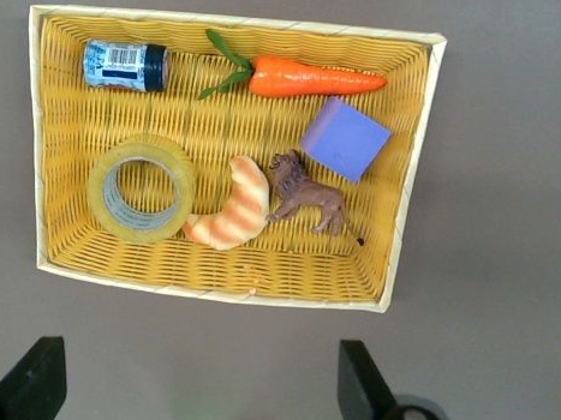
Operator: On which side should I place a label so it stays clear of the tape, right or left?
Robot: Right.
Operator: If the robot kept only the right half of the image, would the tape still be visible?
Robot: No.
